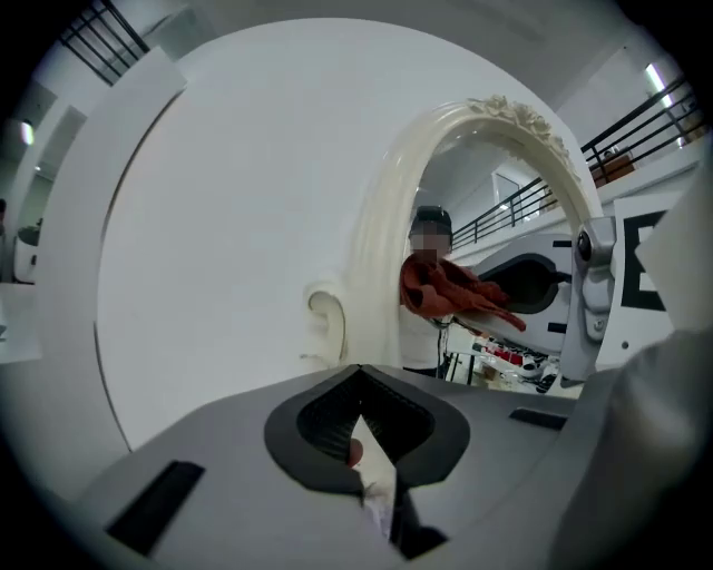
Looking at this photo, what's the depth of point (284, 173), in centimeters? 16.3 centimeters or so.
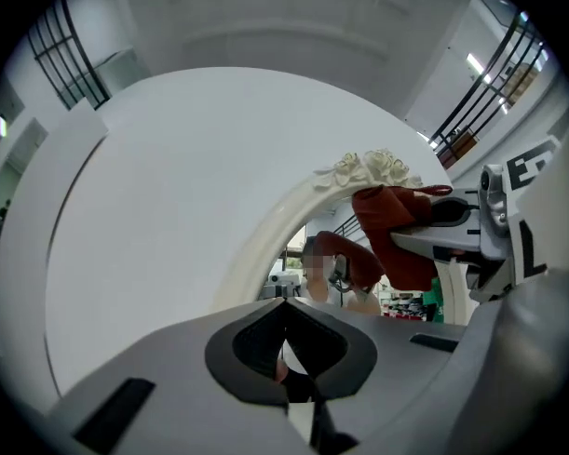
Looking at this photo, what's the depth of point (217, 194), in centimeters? 20.0 centimeters or so.
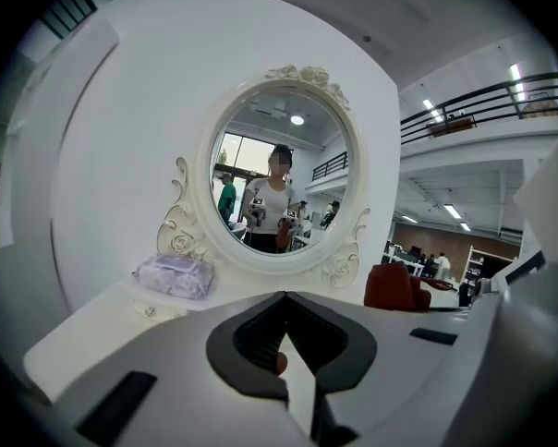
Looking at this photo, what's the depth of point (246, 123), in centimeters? 36.2 centimeters or so.
